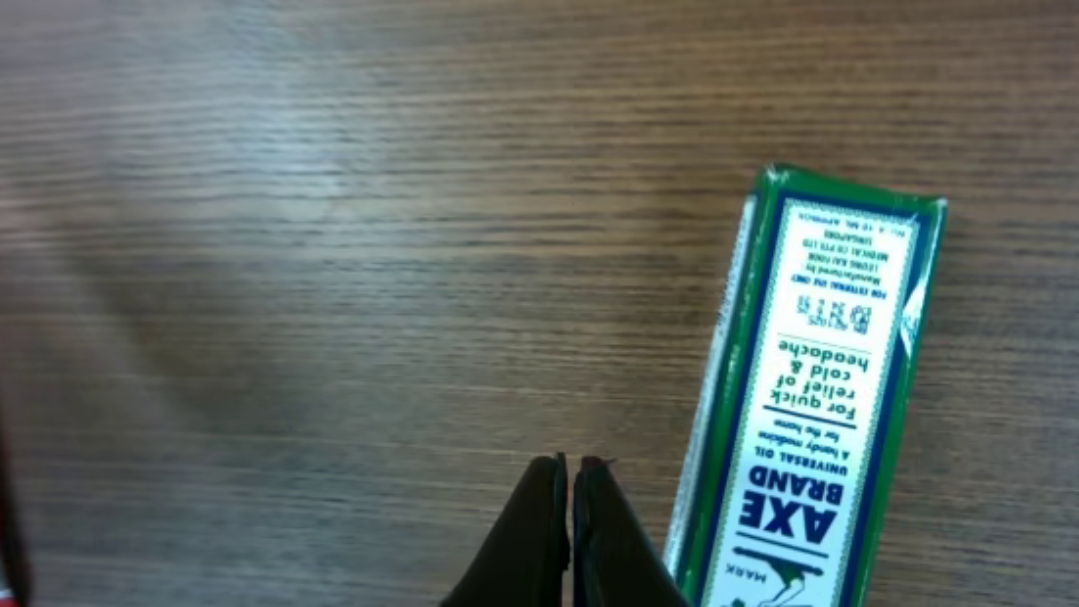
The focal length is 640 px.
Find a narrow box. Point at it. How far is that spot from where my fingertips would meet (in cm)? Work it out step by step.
Where the fingertips would meet: pixel (566, 486), depth ≈ 9.5 cm
Narrow box: pixel (784, 486), depth ≈ 11.7 cm
Forward = object depth − fingertip depth = 11.7 − 9.5 = 2.2 cm
Right of the fingertips ≈ 4.0 cm
Down from the fingertips ≈ 0.8 cm
Straight-line distance = √(forward² + right² + down²) = √(2.2² + 4.0² + 0.8²) = 4.6 cm
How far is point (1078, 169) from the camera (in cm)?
13.3
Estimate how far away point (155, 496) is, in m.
0.166
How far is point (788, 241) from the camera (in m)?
0.116
